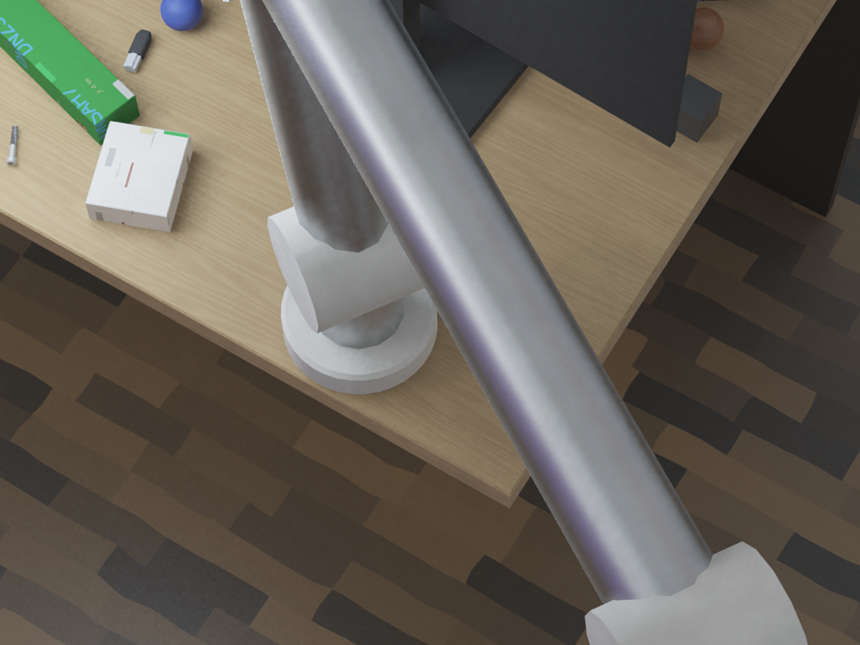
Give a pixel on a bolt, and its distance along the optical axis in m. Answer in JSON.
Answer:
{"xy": [13, 147], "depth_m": 2.174}

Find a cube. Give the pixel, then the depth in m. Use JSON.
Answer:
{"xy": [697, 108], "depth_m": 2.152}

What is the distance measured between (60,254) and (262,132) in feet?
0.703

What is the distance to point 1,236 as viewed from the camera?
2.915 meters

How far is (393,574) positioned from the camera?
8.901 ft

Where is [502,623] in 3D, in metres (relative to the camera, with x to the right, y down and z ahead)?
(0.081, 0.338, 2.685)

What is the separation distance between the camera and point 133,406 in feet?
9.220

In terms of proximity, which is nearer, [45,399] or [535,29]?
[535,29]

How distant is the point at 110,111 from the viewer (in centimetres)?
215.7

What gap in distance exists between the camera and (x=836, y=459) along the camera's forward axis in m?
2.772

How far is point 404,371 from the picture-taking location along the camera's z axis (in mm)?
2052

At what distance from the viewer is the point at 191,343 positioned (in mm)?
2847

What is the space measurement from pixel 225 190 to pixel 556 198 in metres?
0.299

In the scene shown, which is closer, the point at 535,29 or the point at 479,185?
the point at 479,185

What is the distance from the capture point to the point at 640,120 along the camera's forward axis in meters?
2.052

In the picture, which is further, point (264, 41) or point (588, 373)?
point (264, 41)

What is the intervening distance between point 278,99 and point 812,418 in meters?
1.165

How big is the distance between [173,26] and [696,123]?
49.2cm

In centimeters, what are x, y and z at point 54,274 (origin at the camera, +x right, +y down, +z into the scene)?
(-45.5, -5.8, 289.1)
